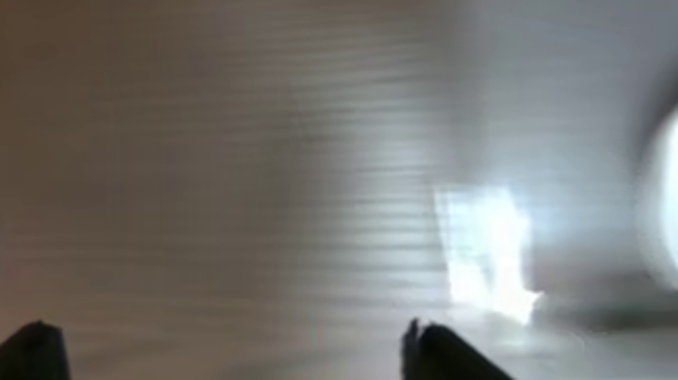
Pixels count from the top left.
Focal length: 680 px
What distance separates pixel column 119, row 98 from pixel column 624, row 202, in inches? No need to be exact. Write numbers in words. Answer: six inches
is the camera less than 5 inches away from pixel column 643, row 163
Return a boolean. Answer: false
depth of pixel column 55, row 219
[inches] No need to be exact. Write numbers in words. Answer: nine inches
